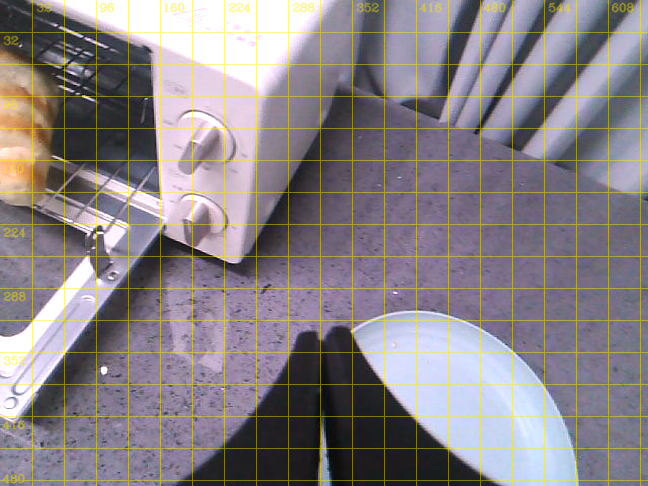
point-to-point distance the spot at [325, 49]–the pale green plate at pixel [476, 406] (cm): 29
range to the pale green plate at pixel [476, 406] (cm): 39
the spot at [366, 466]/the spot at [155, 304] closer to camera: spot at [366, 466]
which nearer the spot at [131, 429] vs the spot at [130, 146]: spot at [131, 429]
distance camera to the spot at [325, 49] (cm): 35
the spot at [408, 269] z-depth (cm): 46
